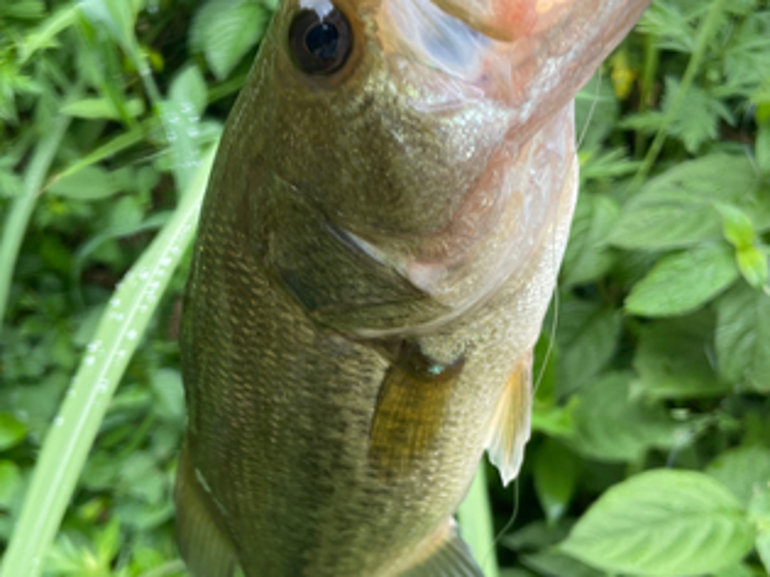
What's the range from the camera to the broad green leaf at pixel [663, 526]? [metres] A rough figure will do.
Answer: Approximately 0.42 m.
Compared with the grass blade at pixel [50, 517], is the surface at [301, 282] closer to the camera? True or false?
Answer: True.
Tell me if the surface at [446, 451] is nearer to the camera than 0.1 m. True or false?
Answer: False.
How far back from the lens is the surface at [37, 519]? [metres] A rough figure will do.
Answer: Approximately 0.38 m.
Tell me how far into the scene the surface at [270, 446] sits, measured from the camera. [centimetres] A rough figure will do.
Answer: Approximately 34 cm.
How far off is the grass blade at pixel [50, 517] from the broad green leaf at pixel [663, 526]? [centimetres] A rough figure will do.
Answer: Approximately 24 cm.
